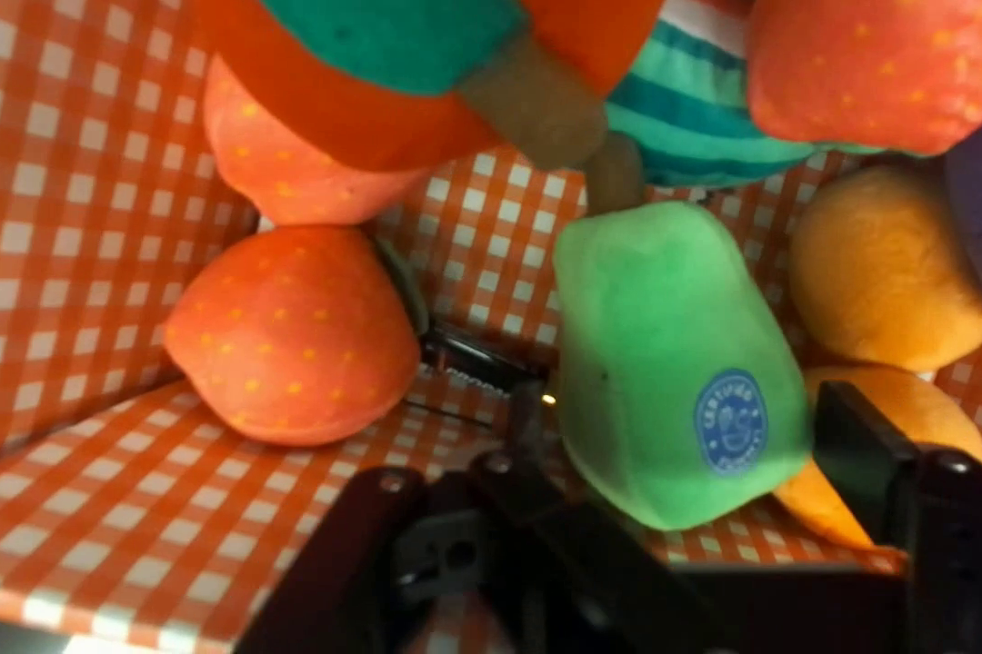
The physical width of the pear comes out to 5.2 centimeters.
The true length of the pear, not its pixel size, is 7.6 centimeters.
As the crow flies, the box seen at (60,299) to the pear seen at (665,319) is 12.1 centimeters.
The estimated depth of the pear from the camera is 14.7 centimeters.
